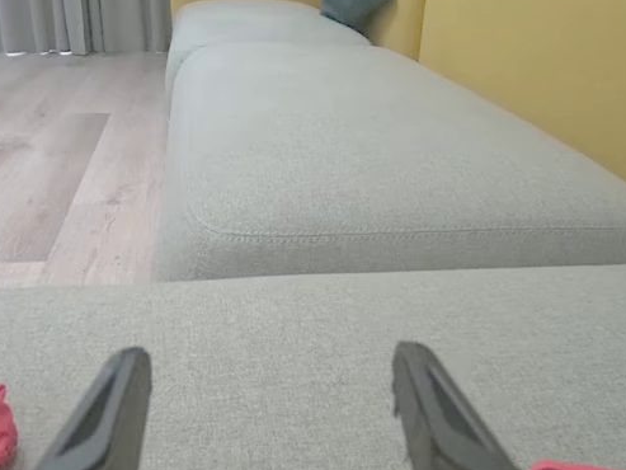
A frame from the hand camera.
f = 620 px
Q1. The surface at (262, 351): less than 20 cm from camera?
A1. No

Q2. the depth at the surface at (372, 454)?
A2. 27.7 cm

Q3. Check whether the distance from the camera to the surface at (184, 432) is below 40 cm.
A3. Yes

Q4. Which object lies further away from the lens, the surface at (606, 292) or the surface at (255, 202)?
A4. The surface at (255, 202)

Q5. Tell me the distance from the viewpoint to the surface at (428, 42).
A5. 159.5 cm

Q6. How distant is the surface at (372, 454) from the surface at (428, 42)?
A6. 145.5 cm

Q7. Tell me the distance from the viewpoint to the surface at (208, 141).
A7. 82.9 cm

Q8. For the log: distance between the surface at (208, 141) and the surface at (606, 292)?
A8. 53.9 cm

